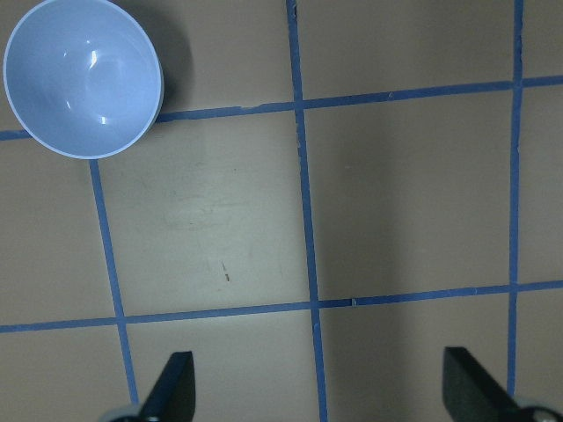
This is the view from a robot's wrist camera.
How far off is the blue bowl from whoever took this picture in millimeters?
I'd estimate 450 millimetres.
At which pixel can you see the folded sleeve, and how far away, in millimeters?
I don't see any folded sleeve in this image.
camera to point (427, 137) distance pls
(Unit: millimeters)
470 millimetres, roughly.
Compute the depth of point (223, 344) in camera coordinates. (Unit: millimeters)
537 millimetres, roughly.
